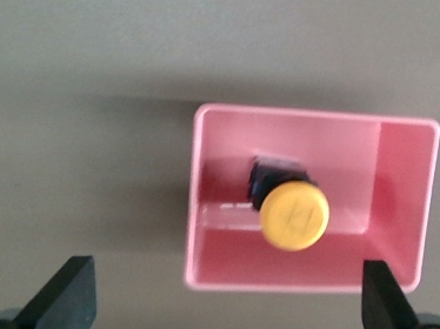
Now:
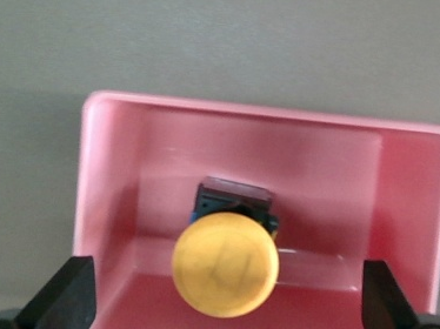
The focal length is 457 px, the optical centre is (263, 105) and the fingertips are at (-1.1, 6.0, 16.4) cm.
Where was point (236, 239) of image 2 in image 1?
[303, 199]
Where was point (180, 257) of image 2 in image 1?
[267, 212]
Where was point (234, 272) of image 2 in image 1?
[302, 220]
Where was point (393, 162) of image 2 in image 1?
[391, 143]
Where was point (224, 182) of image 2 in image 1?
[269, 159]
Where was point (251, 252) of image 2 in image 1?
[312, 207]
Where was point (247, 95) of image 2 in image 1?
[285, 95]
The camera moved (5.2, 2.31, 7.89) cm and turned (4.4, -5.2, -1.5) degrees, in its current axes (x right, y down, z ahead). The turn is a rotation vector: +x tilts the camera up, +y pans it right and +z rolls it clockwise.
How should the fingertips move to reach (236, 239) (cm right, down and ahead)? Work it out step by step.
In image 1: (303, 199)
Lens distortion: small
With the camera's turn undone = (303, 199) rotated by (-4.4, 5.2, 1.5) degrees = (343, 239)
Parallax in x = 343 - 236 = 107 px
Pixels from centre = 343 - 263 = 80 px
Depth = (focal length × move right - pixels from centre × move ahead) / parallax = (457 × 5.2 - 80 × 7.89) / 107 = (2376.4 - 631.2) / 107 = 1745.2 / 107 = 16.3 cm
Right of the camera = (x - centre x) × depth / focal length = (236 - 263) × 16.3 / 457 = -1.0 cm
Down from the camera = (y - centre y) × depth / focal length = (239 - 105) × 16.3 / 457 = 4.8 cm
Offset = (right, down, depth) - fingertips = (-1.0, 4.8, 16.3) - (-1.1, 6.0, 16.4) = (0.1, -1.2, -0.1) cm
Between the fingers? maybe
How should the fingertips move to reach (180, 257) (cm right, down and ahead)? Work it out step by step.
In image 1: (267, 212)
Lens distortion: small
With the camera's turn undone = (267, 212) rotated by (-4.4, 5.2, 1.5) degrees = (306, 251)
Parallax in x = 306 - 180 = 126 px
Pixels from centre = 306 - 263 = 43 px
Depth = (focal length × move right - pixels from centre × move ahead) / parallax = (457 × 5.2 - 43 × 7.89) / 126 = (2376.4 - 339.27) / 126 = 2037.13 / 126 = 16.2 cm
Right of the camera = (x - centre x) × depth / focal length = (180 - 263) × 16.2 / 457 = -2.9 cm
Down from the camera = (y - centre y) × depth / focal length = (257 - 105) × 16.2 / 457 = 5.4 cm
Offset = (right, down, depth) - fingertips = (-2.9, 5.4, 16.2) - (-1.1, 6.0, 16.4) = (-1.8, -0.6, -0.2) cm
Between the fingers? yes
